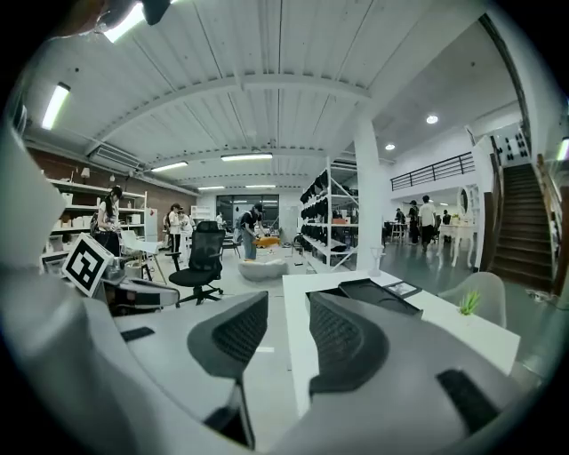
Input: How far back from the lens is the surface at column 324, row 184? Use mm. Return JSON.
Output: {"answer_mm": 1910}
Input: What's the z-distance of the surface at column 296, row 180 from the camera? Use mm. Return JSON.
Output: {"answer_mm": 4979}
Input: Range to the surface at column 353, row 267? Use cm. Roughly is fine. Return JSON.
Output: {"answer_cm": 245}
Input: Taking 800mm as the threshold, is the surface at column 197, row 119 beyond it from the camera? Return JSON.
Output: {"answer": true}
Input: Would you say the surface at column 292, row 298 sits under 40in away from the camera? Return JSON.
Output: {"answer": true}
